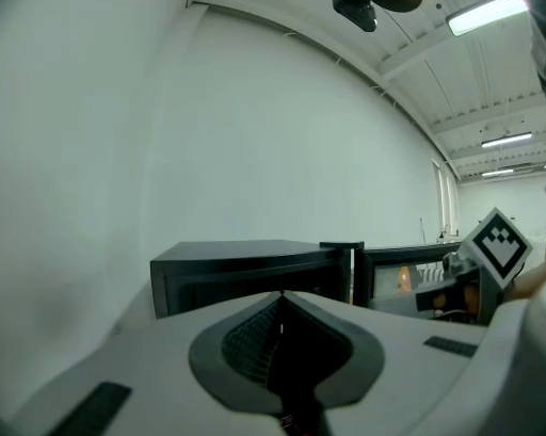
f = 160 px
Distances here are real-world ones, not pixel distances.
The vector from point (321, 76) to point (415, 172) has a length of 1728 mm.
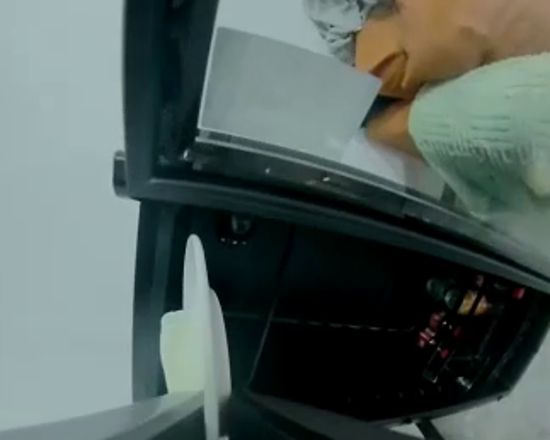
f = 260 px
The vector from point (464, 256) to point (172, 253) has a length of 297 mm.
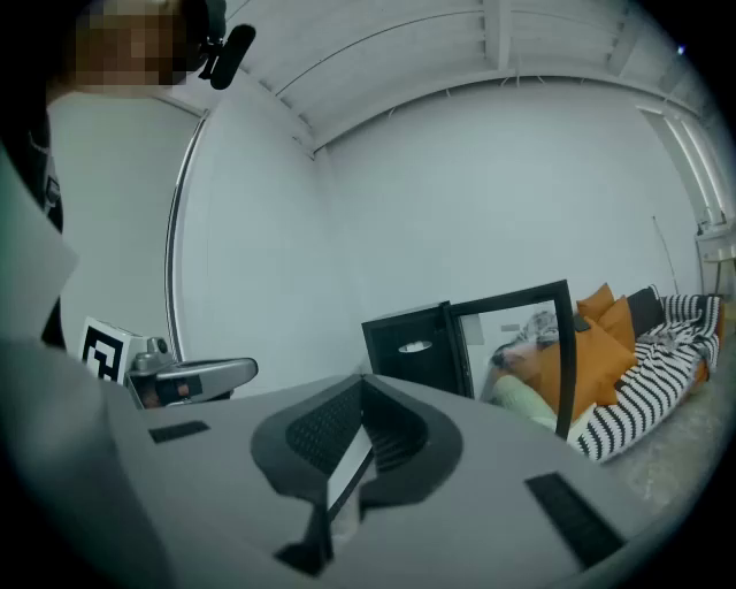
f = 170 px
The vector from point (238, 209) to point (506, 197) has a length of 1601 mm.
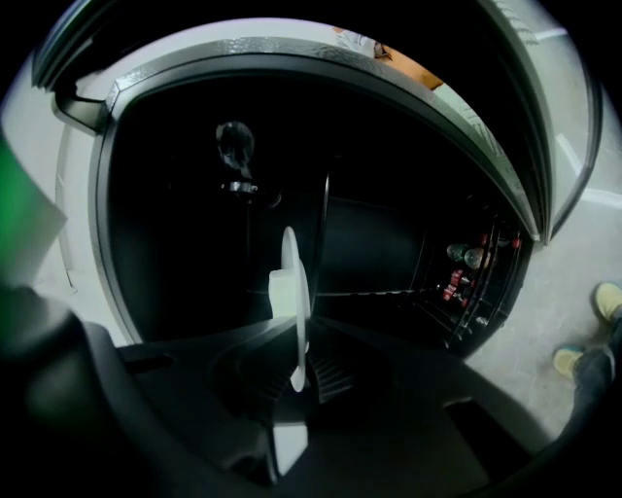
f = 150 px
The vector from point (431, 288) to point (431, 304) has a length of 102 mm.
